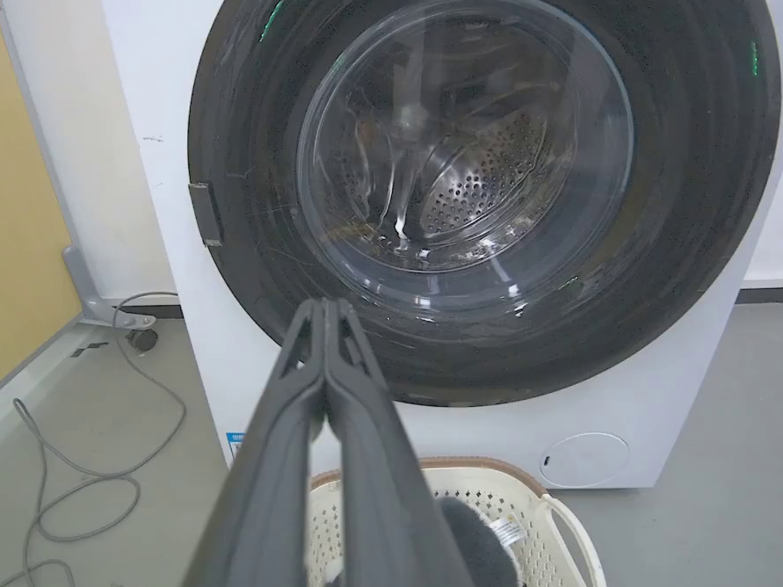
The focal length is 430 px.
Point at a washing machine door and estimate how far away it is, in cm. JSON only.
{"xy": [689, 201], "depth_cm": 35.8}
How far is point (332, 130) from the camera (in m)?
0.419
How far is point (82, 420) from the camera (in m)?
0.869
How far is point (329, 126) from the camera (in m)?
0.415
